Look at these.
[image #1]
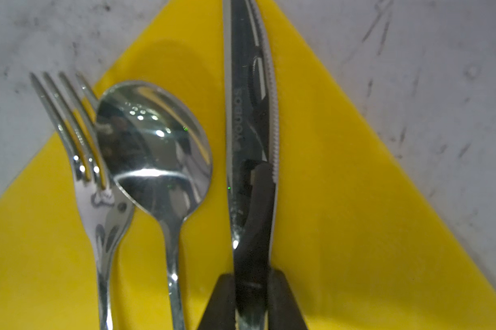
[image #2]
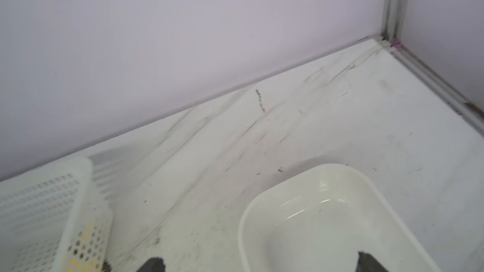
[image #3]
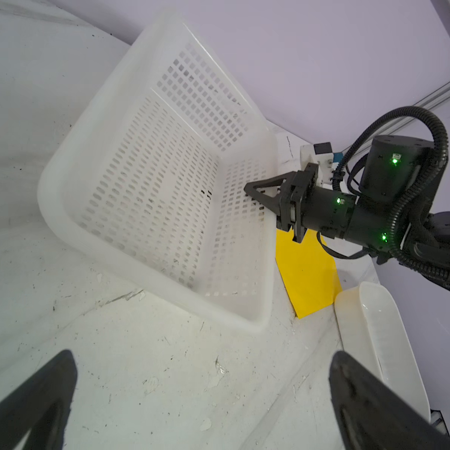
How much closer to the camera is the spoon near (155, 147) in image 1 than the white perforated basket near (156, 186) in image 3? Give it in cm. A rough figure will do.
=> 30 cm
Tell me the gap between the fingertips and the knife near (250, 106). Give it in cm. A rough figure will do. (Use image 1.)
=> 6 cm
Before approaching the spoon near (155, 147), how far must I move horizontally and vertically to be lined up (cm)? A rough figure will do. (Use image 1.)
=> 3 cm left and 5 cm up
